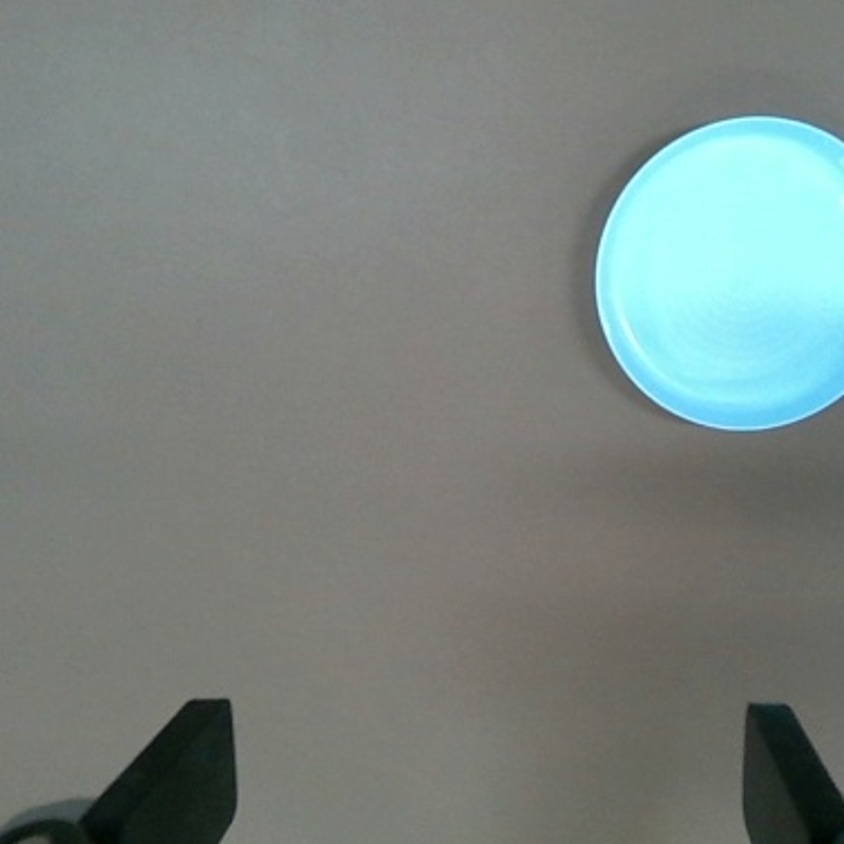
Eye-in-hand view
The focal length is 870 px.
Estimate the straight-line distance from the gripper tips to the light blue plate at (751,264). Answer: My estimate: 42.3 centimetres.
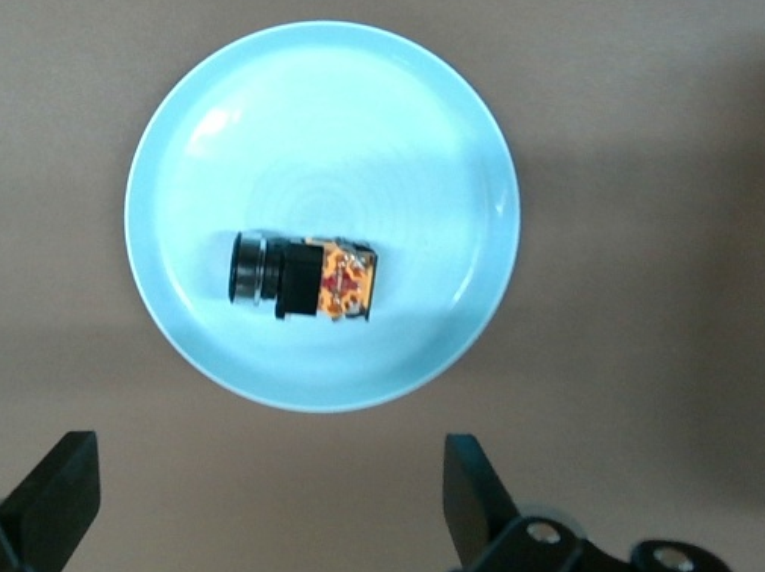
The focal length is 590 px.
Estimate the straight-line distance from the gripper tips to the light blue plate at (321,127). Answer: My estimate: 17.0 centimetres.
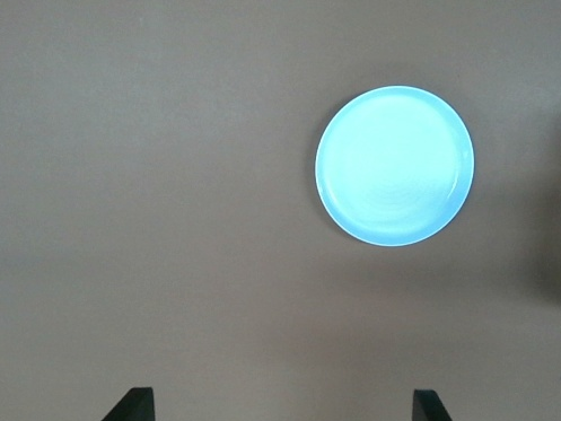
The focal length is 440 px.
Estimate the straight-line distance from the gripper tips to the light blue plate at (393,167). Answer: My estimate: 41.2 centimetres.
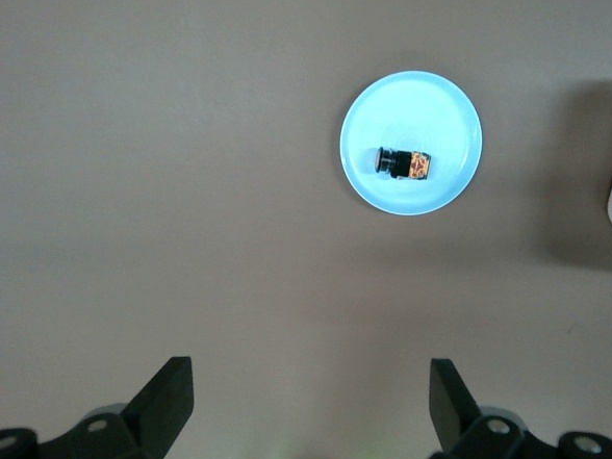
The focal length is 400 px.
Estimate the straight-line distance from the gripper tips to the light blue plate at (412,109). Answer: My estimate: 44.3 centimetres.
